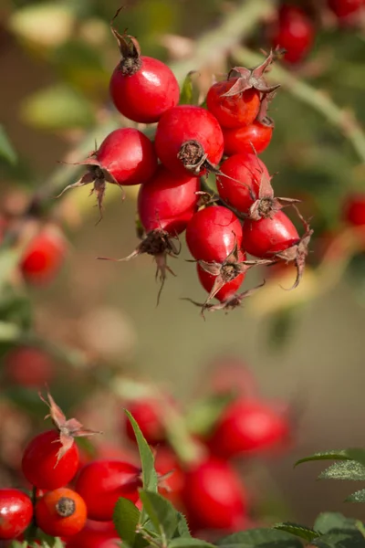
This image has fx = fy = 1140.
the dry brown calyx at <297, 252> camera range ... 23.4 cm
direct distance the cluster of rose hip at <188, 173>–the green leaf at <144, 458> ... 5.7 cm
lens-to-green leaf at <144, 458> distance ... 21.8 cm
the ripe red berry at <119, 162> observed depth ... 23.0 cm
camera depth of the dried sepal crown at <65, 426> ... 22.6 cm
